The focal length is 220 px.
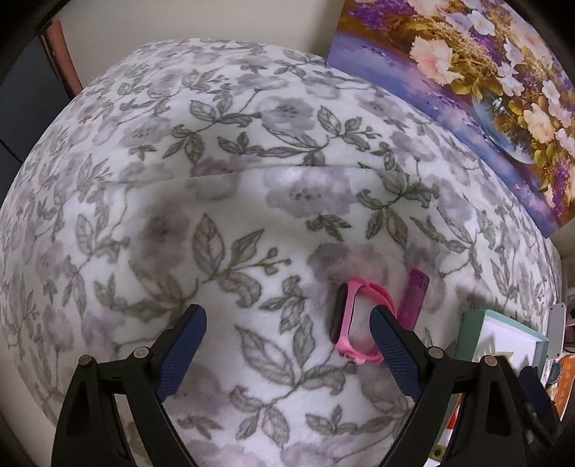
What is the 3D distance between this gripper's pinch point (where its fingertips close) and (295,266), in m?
0.042

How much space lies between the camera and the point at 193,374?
0.443 feet

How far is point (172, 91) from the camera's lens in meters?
0.219

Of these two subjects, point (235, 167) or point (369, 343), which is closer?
point (369, 343)

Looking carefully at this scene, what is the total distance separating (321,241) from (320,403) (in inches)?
5.10

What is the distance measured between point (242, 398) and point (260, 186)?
0.550 ft

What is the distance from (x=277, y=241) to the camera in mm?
171

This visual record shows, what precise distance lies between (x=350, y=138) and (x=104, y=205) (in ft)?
0.873

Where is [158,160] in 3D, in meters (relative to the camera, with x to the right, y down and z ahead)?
(-0.129, -0.087, 0.183)

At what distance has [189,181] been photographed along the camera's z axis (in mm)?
169

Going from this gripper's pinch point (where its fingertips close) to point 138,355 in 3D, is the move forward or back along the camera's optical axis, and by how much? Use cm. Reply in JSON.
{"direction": "back", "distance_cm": 6.5}

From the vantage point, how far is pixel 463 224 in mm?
192

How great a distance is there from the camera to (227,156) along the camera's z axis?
190mm

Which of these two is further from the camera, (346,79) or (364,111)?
(346,79)

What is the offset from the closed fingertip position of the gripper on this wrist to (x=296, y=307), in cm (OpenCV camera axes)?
(0.8, 0.9, 2.7)

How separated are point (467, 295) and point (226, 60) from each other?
0.454m

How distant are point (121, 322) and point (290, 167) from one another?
19.5 cm

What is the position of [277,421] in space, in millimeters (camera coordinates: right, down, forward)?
(-7, 133, 130)

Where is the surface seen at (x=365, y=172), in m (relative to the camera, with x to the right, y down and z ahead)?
(0.072, -0.068, 0.185)

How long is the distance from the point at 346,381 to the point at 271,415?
6.3 centimetres

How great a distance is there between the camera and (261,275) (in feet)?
0.531

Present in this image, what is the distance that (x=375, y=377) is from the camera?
145 mm

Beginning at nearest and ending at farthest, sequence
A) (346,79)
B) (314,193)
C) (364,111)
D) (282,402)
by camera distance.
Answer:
(282,402) < (314,193) < (364,111) < (346,79)

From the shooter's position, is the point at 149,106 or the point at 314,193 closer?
the point at 314,193

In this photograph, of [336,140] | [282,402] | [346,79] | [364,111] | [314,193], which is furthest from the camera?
[346,79]

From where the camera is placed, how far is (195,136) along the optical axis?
0.195 meters

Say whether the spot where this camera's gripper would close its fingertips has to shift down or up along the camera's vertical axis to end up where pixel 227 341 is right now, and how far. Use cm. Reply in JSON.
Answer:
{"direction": "down", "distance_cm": 3.4}
